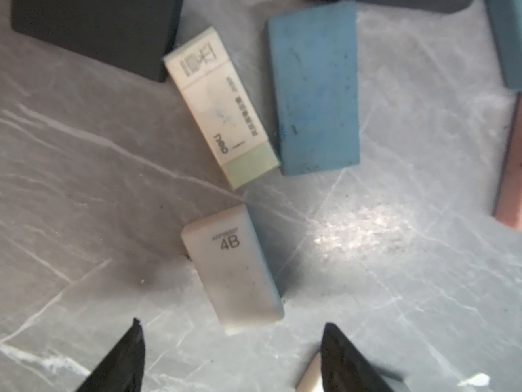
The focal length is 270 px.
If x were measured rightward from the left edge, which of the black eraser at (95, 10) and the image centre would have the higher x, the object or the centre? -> the centre
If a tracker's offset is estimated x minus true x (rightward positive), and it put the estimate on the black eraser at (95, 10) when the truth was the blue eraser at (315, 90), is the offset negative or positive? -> negative
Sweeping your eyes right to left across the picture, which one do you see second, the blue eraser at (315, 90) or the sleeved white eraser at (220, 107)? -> the sleeved white eraser
